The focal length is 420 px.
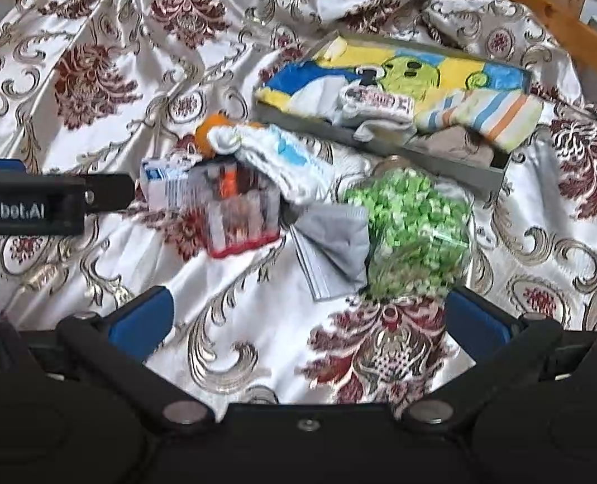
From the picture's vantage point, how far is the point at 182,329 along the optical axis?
1.207 feet

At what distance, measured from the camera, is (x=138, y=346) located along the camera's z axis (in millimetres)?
107

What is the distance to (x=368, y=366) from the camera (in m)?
0.358

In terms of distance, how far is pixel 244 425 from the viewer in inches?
2.39

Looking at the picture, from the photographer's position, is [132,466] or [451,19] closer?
[132,466]

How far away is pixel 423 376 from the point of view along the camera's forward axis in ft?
1.134

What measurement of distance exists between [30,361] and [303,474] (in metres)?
0.059

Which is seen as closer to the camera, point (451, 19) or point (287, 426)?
point (287, 426)

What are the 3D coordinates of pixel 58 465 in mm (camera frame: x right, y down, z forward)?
(-35, 32, 46)

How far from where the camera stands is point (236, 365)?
350 mm

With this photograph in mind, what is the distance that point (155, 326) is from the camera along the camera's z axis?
0.117 meters

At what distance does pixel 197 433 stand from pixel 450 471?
38mm

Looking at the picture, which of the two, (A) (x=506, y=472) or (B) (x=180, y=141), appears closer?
(A) (x=506, y=472)

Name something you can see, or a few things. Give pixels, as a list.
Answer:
- clear box (235, 206)
- grey tray (454, 165)
- green bag (415, 235)
- grey cloth (330, 246)

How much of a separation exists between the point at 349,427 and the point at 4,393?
0.060m

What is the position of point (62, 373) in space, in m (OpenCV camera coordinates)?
(-0.055, 0.031, 0.082)

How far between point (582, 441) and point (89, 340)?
3.79 inches

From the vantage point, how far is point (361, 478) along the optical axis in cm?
5.0
